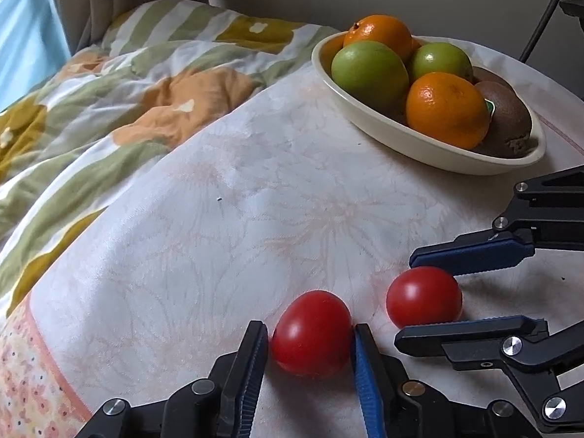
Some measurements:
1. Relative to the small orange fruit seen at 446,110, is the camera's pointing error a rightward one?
No
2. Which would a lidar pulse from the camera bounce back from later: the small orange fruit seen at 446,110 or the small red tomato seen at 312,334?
The small orange fruit
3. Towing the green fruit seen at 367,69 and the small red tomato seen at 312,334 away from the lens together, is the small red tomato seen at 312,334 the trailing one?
Yes
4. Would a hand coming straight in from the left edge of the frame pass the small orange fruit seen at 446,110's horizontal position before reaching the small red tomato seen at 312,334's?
No
